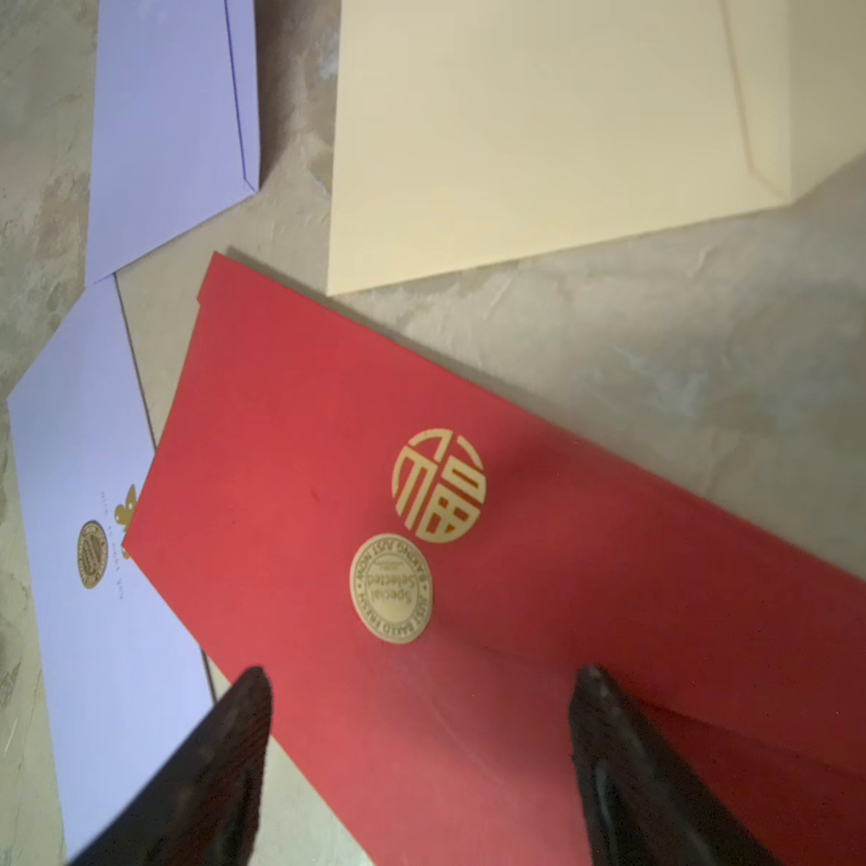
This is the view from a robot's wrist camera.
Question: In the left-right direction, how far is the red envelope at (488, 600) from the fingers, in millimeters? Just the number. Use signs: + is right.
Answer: +14

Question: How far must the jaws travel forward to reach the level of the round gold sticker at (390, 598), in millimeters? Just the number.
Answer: 30

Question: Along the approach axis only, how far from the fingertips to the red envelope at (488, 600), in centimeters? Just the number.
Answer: 2.0

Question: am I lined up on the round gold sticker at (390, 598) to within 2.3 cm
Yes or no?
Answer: yes

